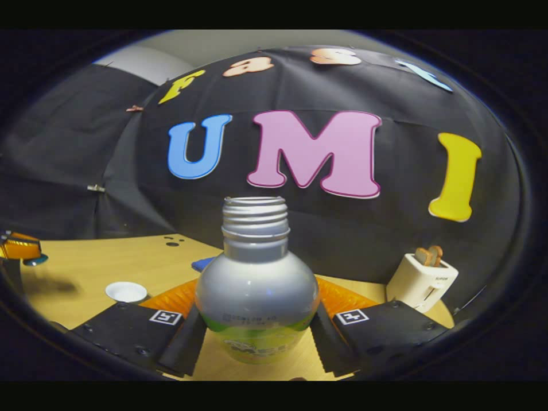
[request] ok so point (x=96, y=273) and point (x=164, y=232), which one is further away from the camera in this shot
Format: JSON
[reply] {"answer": "point (x=164, y=232)"}
[request] Checking: how far is point (x=283, y=293) from my camera right now? I need it in cm. Format: JSON
[reply] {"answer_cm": 7.9}
[request] Which is more close to camera, point (x=293, y=223) or point (x=191, y=216)? Format: JSON
[reply] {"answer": "point (x=293, y=223)"}
[request] What distance separates point (x=118, y=320) from the camera? I need it in cm. Format: JSON
[reply] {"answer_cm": 4.7}
[request] Give the depth of point (x=111, y=208) relative to the camera. I need it in cm. Format: JSON
[reply] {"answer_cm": 67.6}
